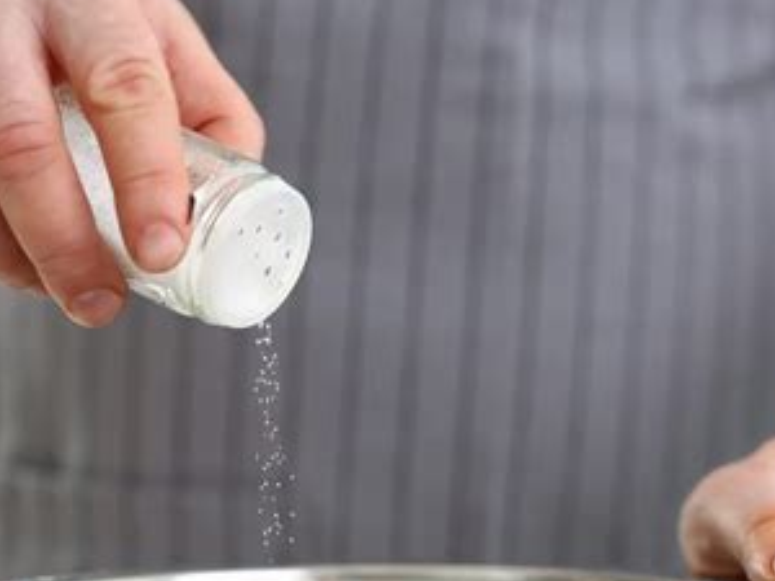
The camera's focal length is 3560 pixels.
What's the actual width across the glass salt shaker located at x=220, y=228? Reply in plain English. It's about 4.4 cm across.
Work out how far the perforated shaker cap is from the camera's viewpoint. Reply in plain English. Close to 94.1 cm.
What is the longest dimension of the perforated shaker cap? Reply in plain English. About 4.1 cm.
